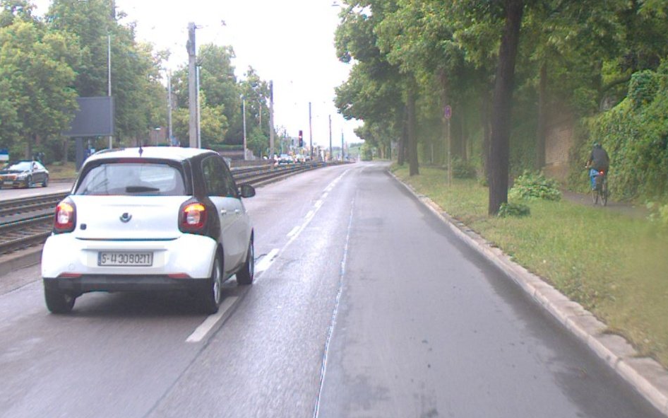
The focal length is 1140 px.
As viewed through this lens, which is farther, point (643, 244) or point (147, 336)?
point (643, 244)

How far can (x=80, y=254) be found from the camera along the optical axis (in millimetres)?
9934

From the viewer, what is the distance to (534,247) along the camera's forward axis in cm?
1563

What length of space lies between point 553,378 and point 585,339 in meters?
1.69

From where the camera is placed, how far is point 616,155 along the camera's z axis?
33.1 meters

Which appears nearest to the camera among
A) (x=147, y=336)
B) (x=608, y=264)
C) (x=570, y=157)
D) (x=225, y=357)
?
(x=225, y=357)

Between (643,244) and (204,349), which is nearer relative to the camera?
(204,349)

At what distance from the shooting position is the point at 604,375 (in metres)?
7.91

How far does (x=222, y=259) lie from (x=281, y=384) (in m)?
3.43

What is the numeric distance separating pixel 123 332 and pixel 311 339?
5.36 feet

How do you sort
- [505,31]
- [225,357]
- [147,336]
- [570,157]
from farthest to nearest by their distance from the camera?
[570,157] → [505,31] → [147,336] → [225,357]

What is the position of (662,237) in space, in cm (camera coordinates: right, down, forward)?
(451, 38, 1544)

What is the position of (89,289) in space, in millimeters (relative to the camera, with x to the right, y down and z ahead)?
(-2088, 649, 9922)

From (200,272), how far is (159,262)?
14.3 inches

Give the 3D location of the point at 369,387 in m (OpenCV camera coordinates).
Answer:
(0.23, 1.10, 7.48)

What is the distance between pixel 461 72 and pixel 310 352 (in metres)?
31.5

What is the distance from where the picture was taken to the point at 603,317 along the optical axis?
9.84 meters

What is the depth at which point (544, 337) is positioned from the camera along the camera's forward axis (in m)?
9.55

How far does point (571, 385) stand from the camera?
24.9 feet

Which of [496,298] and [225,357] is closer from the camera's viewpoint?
[225,357]

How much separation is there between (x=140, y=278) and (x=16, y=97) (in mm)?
67746

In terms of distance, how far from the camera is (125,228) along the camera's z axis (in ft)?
32.6

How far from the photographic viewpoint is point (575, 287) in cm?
1162
